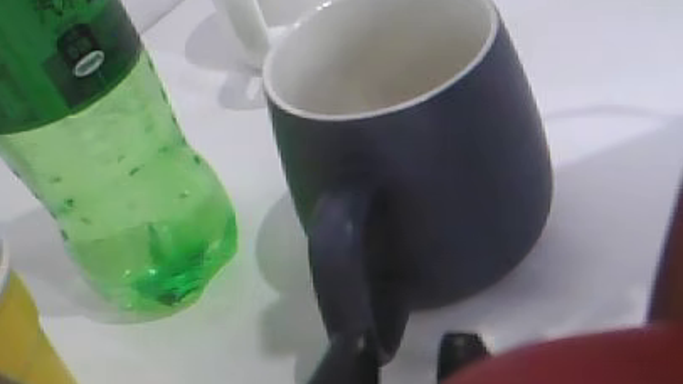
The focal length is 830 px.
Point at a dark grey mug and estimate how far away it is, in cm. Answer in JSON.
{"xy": [407, 123], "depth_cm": 23.3}
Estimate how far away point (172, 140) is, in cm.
29.7
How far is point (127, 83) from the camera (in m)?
0.27
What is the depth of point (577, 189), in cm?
30.8
